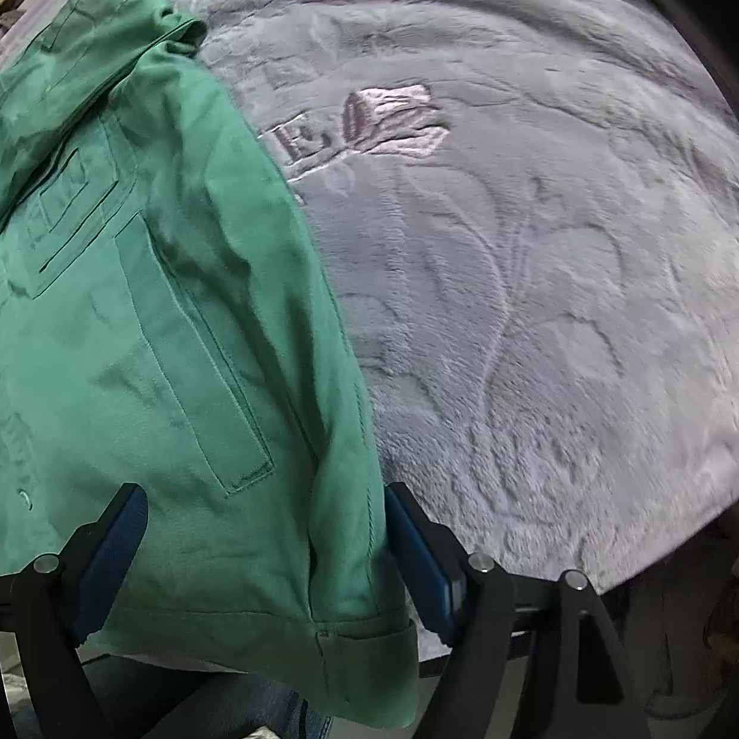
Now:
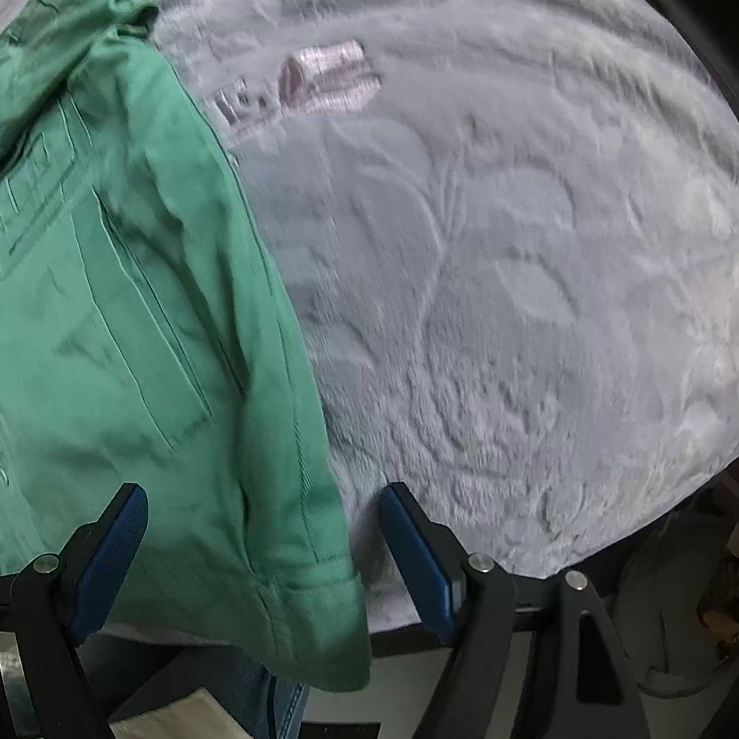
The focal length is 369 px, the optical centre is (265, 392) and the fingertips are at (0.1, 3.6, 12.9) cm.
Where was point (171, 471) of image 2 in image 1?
[227, 518]
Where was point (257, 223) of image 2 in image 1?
[327, 271]
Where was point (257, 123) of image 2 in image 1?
[321, 160]
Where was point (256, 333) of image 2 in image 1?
[335, 394]
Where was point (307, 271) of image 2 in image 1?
[377, 324]
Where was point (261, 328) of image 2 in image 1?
[340, 389]
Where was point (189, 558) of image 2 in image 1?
[243, 603]
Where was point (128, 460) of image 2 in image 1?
[177, 502]
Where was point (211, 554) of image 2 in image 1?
[268, 601]
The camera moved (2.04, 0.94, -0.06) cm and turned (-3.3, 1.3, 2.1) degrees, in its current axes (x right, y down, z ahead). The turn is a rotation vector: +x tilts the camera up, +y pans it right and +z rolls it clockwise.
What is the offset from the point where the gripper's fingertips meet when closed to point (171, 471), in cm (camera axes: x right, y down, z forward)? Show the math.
Same point in image 1: (227, 518)
Lens distortion: small
With the camera's turn undone = (227, 518) rotated by (3.3, -1.3, -2.1) degrees = (223, 496)
Shift in x = 223 − 171 = 52 px
Pixels from centre = 223 − 265 = -42 px
Depth = (focal length × move right − pixels from centre × move ahead) ÷ shift = (369 × 2.04 − (-42) × (-0.06)) ÷ 52 = (752.76 − 2.52) ÷ 52 = 750.24 ÷ 52 = 14.4 cm
Right of the camera ≈ -3.8 cm
Down from the camera ≈ 3.2 cm
Offset = (right, down, depth) − fingertips = (-3.8, 3.2, 14.4) − (0.1, 3.6, 12.9) = (-3.9, -0.4, 1.5) cm
Between the fingers? no
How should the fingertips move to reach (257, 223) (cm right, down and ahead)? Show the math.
Same point in image 1: (327, 271)
Lens distortion: small
With the camera's turn undone = (327, 271) rotated by (3.3, -1.3, -2.1) degrees = (315, 245)
Shift in x = 315 − 257 = 58 px
Pixels from centre = 315 − 265 = 50 px
Depth = (focal length × move right − pixels from centre × move ahead) ÷ shift = (369 × 2.04 − 50 × (-0.06)) ÷ 58 = (752.76 − (-3)) ÷ 58 = 755.76 ÷ 58 = 13.0 cm
Right of the camera ≈ -0.3 cm
Down from the camera ≈ -6.5 cm
Offset = (right, down, depth) − fingertips = (-0.3, -6.5, 13.0) − (0.1, 3.6, 12.9) = (-0.4, -10.1, 0.1) cm
Between the fingers? no
